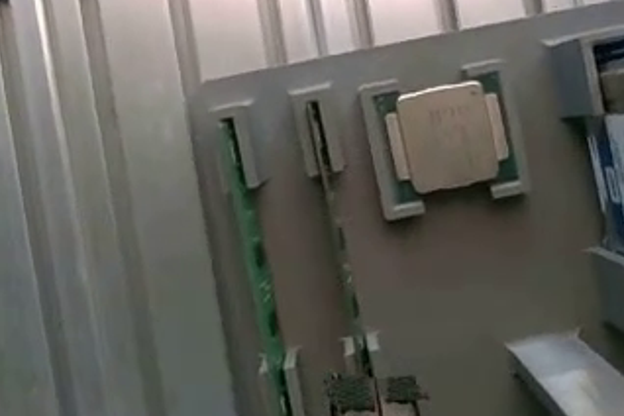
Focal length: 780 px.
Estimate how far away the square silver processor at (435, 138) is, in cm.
33.4
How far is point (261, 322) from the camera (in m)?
0.316
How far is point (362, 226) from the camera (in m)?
0.342
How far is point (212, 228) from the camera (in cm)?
34.6
